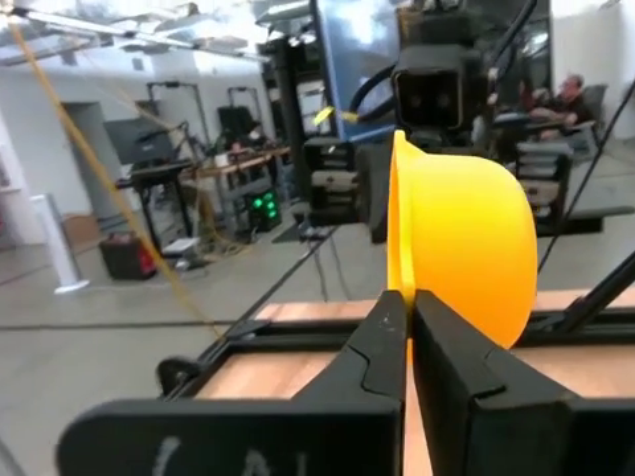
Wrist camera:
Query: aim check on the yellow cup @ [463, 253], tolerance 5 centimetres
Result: yes
